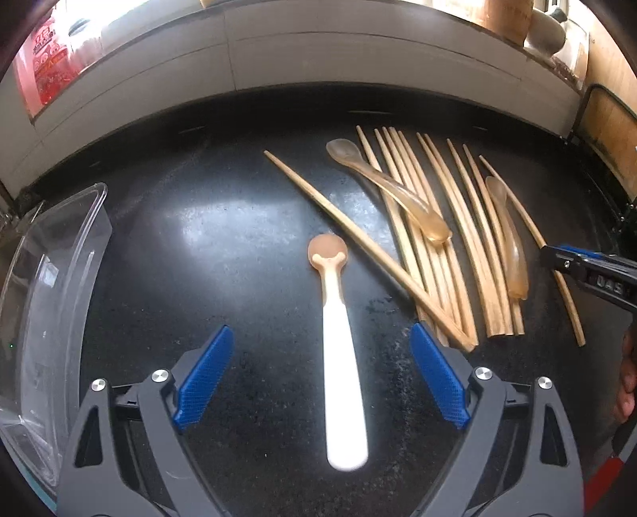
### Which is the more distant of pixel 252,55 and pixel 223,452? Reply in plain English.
I'd go with pixel 252,55.

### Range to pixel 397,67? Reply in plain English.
It's 24.0 cm away.

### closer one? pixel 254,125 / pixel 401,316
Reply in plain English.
Pixel 401,316 is closer to the camera.

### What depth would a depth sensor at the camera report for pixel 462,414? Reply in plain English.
That's 5.5 cm.

